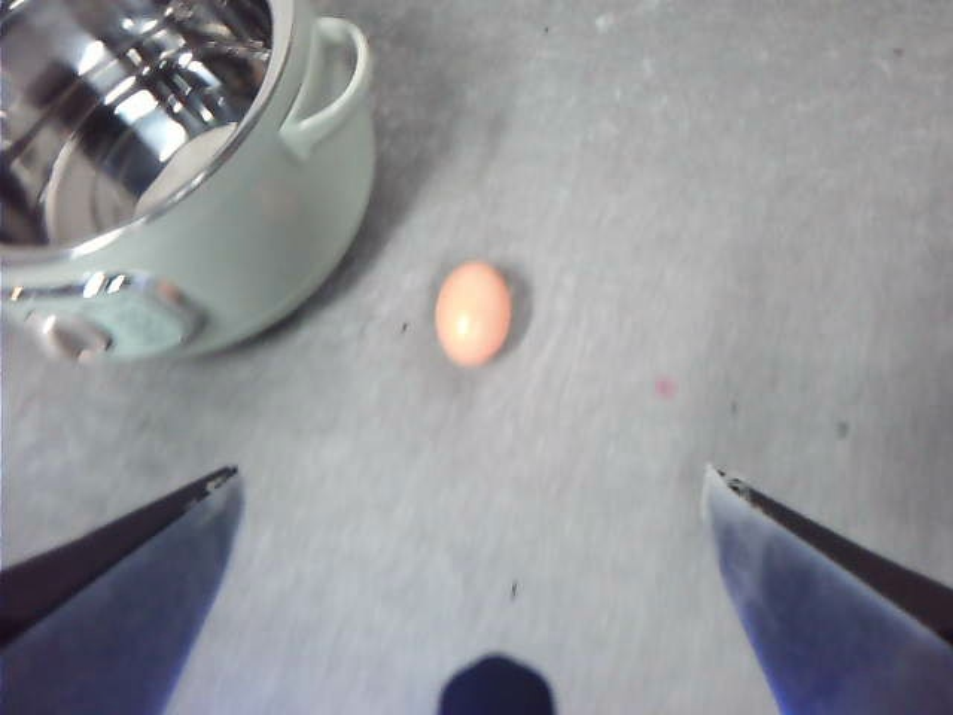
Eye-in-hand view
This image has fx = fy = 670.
1. Any idea how wide the egg is?
4 cm
2. Which of the two, the bench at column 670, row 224 or the open pot, is further from the camera?
The bench
3. Please compute the straight-line distance between the egg at column 474, row 313 and the bench.
13 cm
4. Next: overall length of the egg.
6 cm
